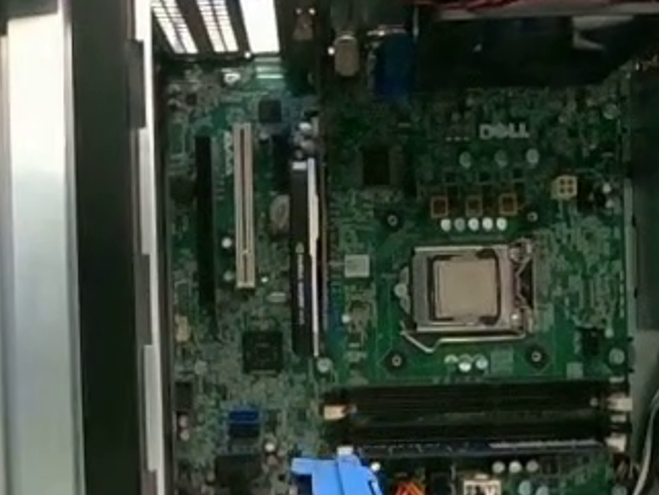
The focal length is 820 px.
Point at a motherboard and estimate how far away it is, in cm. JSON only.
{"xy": [399, 282], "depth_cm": 43.2}
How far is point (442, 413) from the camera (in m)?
0.429
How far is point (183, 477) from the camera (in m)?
0.421
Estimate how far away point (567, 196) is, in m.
0.425
